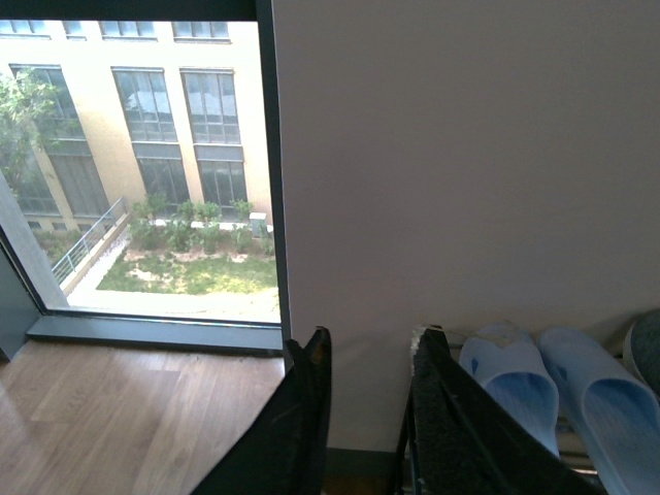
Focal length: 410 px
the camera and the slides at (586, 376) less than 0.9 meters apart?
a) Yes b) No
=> a
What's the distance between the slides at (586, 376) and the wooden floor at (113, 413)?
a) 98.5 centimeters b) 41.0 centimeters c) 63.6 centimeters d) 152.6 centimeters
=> a
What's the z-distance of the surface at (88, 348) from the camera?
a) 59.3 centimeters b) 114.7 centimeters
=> b
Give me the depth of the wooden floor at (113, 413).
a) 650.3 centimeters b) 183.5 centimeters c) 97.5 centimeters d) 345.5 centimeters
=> c
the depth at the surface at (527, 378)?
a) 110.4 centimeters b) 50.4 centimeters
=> b
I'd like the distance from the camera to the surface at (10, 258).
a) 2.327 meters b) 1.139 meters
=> b
